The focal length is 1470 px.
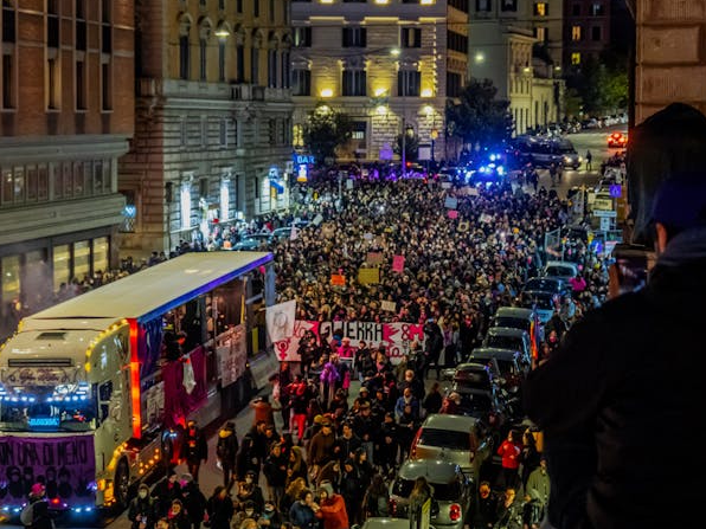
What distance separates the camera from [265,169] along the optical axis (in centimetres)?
6883

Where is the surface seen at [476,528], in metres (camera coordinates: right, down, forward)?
(1.49, 3.19, 17.75)

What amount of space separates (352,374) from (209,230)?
1052 inches

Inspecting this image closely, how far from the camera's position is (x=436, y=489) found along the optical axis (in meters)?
18.9

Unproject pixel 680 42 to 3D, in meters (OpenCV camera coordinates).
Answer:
(3.23, -2.19, 14.53)

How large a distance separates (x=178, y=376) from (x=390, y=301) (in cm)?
1075

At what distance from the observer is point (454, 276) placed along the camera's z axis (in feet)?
130

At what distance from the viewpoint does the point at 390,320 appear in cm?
3101

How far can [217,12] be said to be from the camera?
198 feet

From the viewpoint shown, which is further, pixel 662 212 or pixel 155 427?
pixel 155 427

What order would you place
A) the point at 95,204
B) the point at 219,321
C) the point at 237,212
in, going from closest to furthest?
the point at 219,321
the point at 95,204
the point at 237,212

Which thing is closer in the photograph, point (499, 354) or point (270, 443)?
point (270, 443)

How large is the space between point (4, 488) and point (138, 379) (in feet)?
9.39

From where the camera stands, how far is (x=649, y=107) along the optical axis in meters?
14.5

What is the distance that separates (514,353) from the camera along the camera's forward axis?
2861cm

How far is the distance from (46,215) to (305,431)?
785 inches

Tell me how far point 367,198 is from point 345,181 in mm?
8821

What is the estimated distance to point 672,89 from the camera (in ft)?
47.9

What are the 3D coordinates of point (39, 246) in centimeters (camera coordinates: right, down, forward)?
(-884, -50, 4134)

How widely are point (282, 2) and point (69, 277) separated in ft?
97.1

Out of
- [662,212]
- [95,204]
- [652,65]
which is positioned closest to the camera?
[662,212]

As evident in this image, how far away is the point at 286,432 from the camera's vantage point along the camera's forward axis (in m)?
23.4

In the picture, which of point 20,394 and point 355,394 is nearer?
point 20,394
